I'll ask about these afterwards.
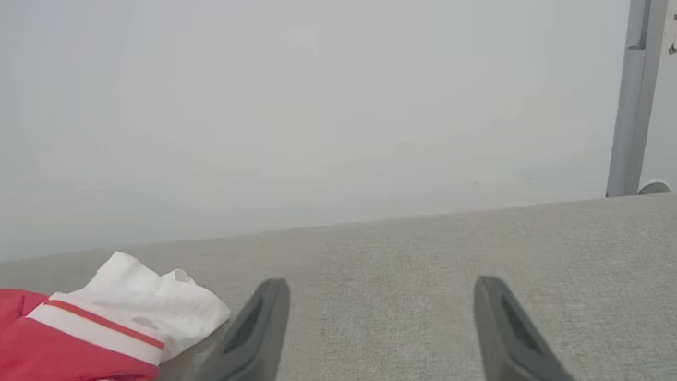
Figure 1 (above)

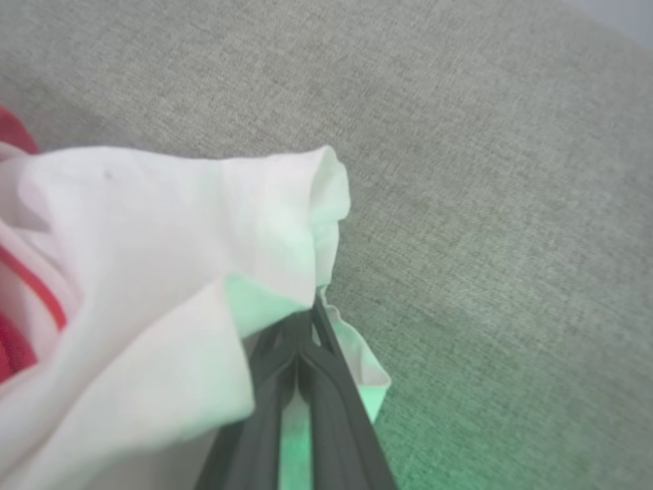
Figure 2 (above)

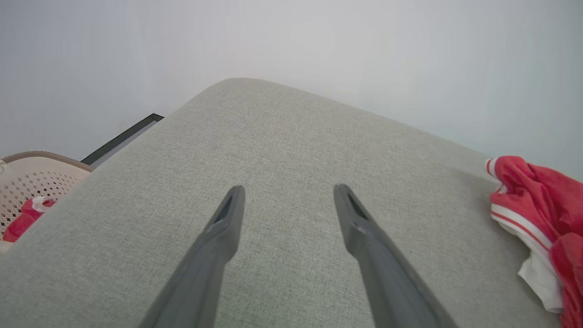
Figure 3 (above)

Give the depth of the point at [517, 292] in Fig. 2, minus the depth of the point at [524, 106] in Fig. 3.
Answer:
-37.3 cm
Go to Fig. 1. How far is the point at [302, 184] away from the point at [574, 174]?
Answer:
35.6 cm
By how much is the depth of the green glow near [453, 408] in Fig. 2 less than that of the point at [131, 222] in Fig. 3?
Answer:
8.9 cm
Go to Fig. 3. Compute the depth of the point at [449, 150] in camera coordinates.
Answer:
36.8 cm
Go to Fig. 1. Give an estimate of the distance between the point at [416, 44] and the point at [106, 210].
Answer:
48.0 cm
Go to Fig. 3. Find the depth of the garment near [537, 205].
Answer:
22.9 cm
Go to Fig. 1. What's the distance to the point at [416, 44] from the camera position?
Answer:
52.7 cm
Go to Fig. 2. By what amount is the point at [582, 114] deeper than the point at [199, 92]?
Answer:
2.2 cm
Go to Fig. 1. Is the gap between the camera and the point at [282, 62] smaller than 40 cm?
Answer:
no
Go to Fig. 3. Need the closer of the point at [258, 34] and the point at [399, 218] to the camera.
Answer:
the point at [399, 218]
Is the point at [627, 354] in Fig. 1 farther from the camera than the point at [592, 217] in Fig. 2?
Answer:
yes
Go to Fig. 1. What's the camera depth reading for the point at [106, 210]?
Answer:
66.6 cm
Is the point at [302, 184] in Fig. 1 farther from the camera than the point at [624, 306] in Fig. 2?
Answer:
yes
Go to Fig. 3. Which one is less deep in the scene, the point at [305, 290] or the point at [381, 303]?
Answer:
the point at [381, 303]
